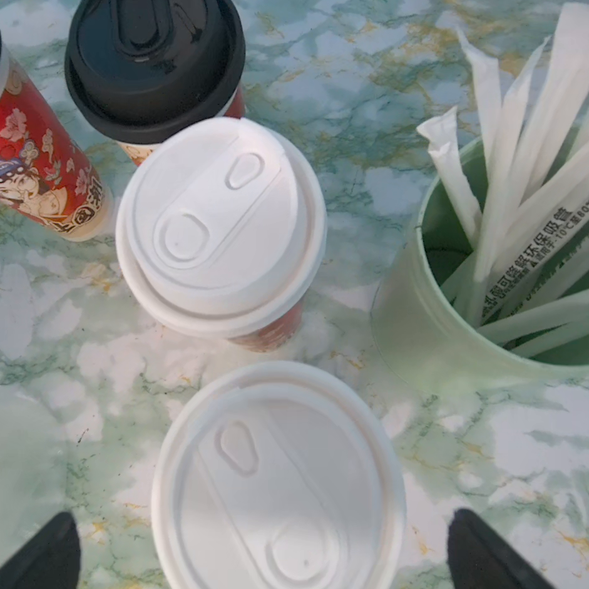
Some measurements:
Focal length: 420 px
**How far is the black-lidded cup seen at [154, 52] from me, looking through this camera? Measure in m. Just the number.**
0.189

**How wide is the white-lidded cup seen at [221, 221] where the fingers would close on it? Measure in m. Just the number.**
0.087

